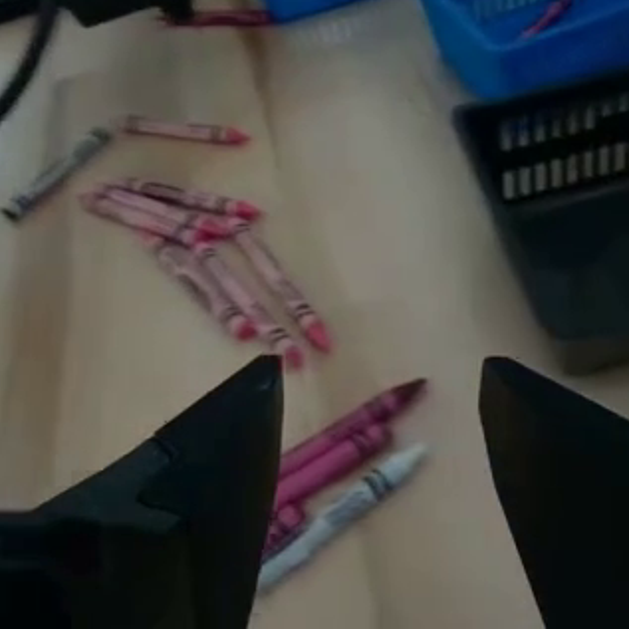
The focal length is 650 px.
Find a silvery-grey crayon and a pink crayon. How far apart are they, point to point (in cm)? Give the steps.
Silvery-grey crayon: pixel (58, 171), depth ≈ 36.9 cm
Pink crayon: pixel (177, 262), depth ≈ 29.8 cm
Difference in the image plane ≈ 10.1 cm
Depth difference = 36.9 − 29.8 = 7.1 cm
Distance = √(difference in the image plane² + depth difference²) = √(10.1² + 7.1²) = 12.3 cm
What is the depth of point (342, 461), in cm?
22.3
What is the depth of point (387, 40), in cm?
38.8
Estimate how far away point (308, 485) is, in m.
0.220
